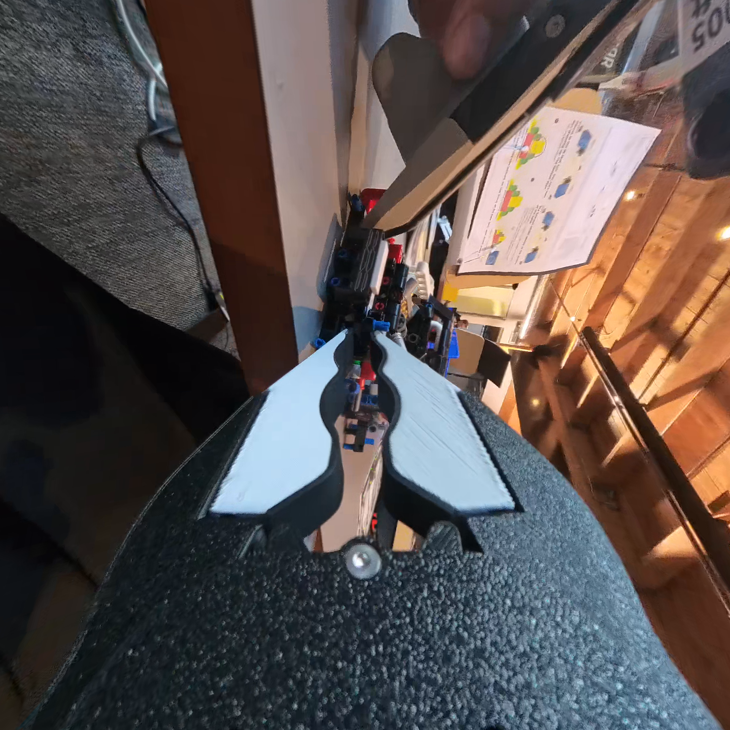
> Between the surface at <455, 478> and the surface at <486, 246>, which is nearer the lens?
surface at <455, 478>
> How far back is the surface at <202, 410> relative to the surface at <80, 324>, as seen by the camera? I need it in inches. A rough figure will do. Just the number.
3
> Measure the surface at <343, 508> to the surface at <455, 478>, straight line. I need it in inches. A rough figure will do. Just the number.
10
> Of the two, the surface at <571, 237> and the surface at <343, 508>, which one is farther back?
surface at <571, 237>
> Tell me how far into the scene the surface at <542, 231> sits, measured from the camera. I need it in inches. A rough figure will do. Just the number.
26
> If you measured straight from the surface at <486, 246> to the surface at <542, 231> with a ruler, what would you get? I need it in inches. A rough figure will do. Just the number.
5
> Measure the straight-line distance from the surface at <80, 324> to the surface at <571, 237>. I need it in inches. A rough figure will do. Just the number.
34
